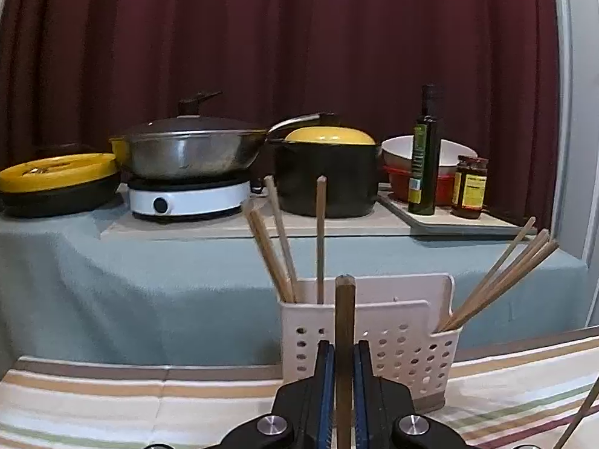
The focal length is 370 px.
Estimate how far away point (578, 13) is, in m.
0.845
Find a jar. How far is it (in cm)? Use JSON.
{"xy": [472, 169], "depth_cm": 71.4}
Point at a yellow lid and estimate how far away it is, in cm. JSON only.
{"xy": [305, 133], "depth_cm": 68.7}
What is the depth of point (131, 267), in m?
0.521
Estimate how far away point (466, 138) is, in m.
1.081
